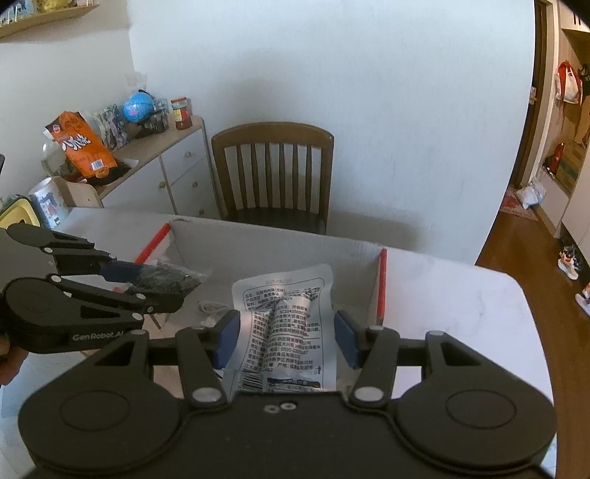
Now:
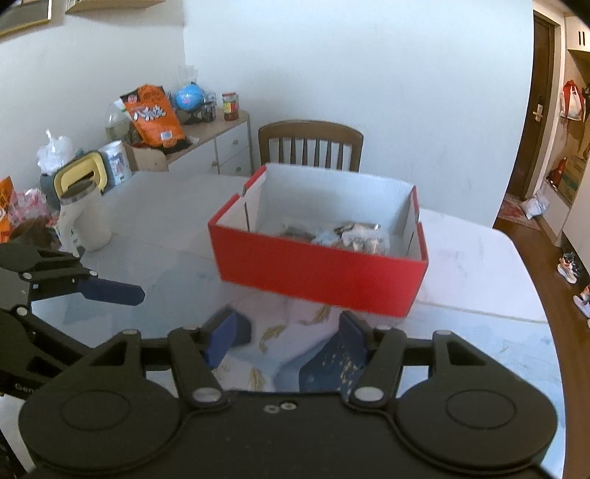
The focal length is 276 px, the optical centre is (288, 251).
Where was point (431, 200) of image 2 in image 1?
[419, 206]
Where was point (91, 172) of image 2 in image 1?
[21, 220]
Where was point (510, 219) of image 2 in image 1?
[506, 211]
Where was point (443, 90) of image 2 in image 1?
[429, 76]
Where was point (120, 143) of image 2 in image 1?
[51, 179]
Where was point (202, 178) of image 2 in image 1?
[130, 218]
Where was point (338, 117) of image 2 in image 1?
[304, 116]
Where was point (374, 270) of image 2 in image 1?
hidden
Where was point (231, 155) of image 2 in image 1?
[184, 170]
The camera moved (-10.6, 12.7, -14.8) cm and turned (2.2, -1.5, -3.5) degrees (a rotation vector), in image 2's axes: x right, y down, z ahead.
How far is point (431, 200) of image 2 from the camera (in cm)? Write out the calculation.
Match in image 1: (419, 206)
Lens distortion: too large to triangulate
Depth by eye ~ 117.7 cm
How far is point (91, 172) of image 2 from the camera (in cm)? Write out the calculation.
Match in image 1: (21, 220)
Lens distortion: too large to triangulate
Depth by eye ~ 62.7 cm
